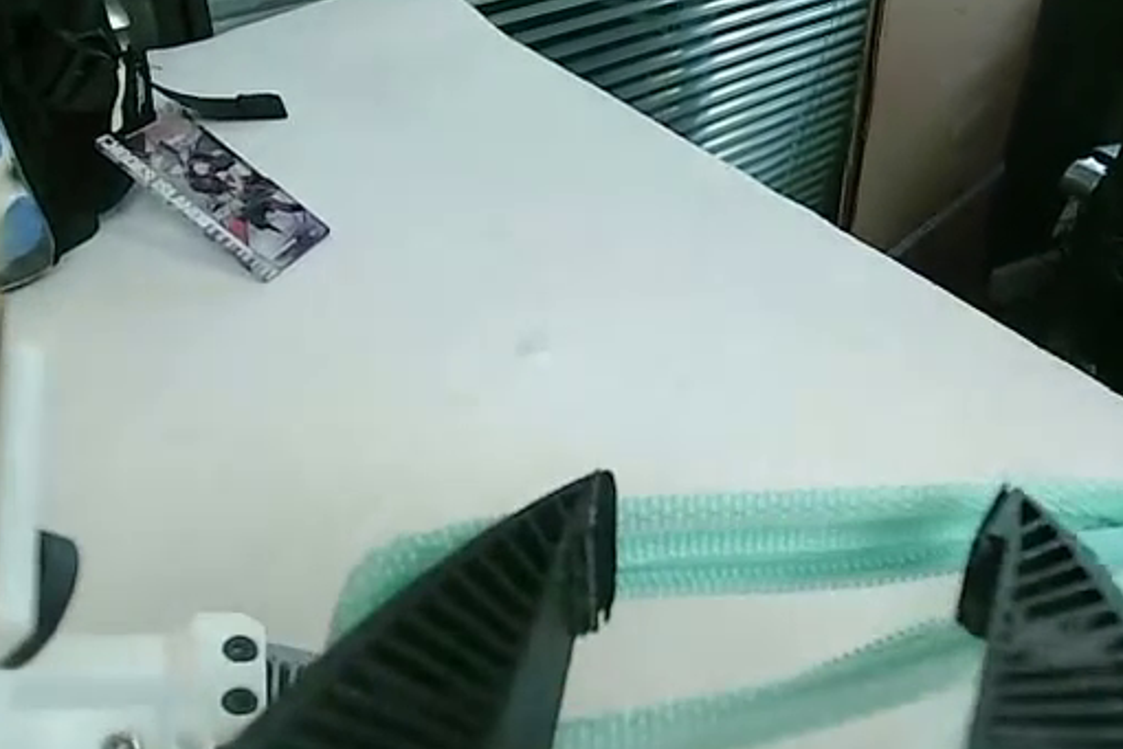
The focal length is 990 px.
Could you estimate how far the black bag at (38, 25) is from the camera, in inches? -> approximately 16.8 inches
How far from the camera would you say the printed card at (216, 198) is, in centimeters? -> approximately 46.8 centimeters
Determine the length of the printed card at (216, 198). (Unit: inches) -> approximately 3.7 inches
